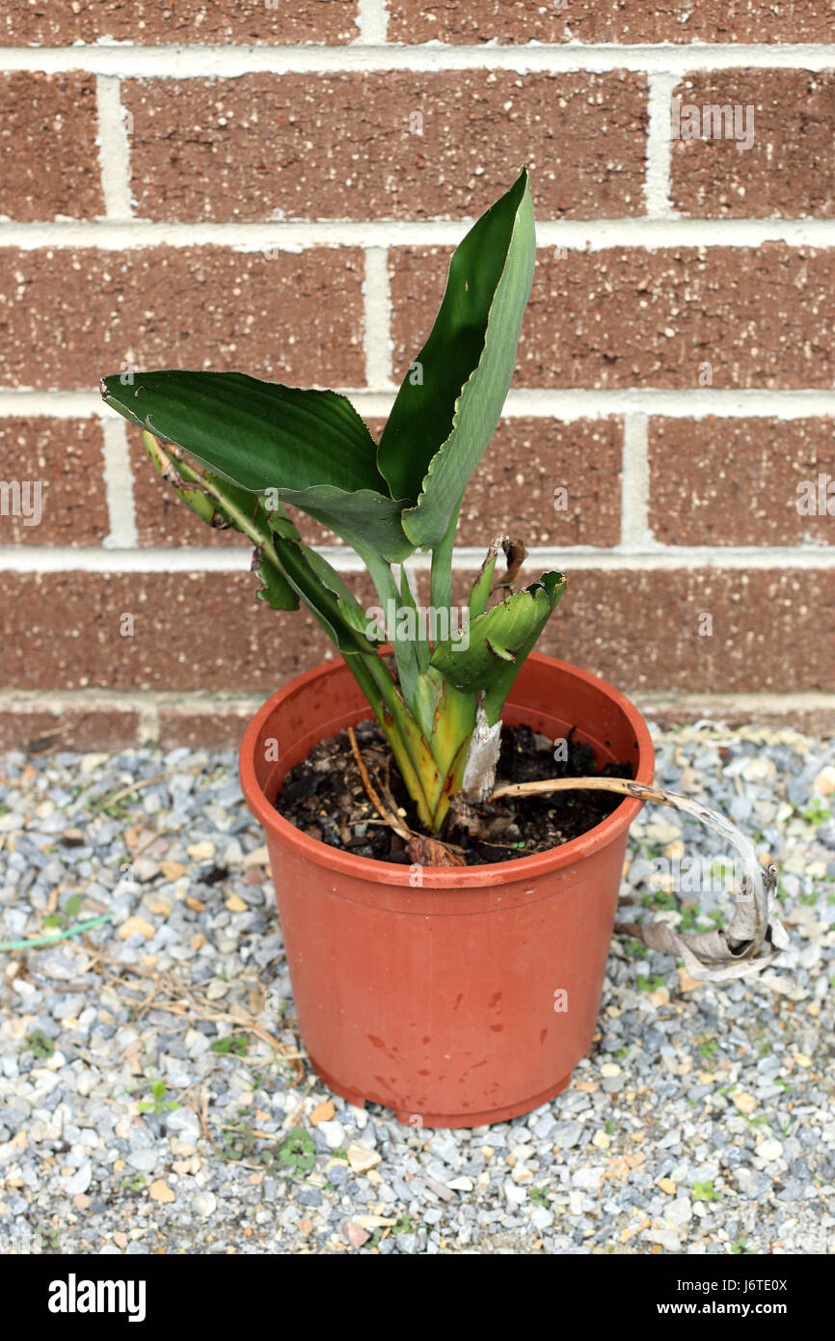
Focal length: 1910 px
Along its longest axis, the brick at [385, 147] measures 0.23 metres.
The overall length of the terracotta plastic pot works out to 0.19 metres.
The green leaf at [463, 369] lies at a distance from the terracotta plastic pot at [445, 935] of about 0.22 metres.
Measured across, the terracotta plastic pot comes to 0.13 metres.
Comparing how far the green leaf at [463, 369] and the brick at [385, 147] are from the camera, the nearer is the green leaf.
